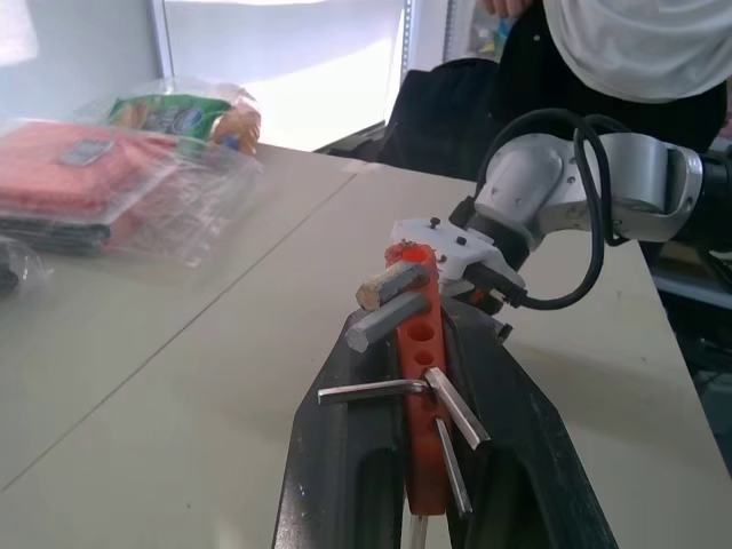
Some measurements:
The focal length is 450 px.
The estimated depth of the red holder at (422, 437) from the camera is 66 mm.
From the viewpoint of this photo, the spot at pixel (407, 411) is 67 mm away.
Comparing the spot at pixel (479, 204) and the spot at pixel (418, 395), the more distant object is the spot at pixel (479, 204).
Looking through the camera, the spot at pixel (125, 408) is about 286 mm away.
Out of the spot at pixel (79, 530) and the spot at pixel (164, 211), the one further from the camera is the spot at pixel (164, 211).
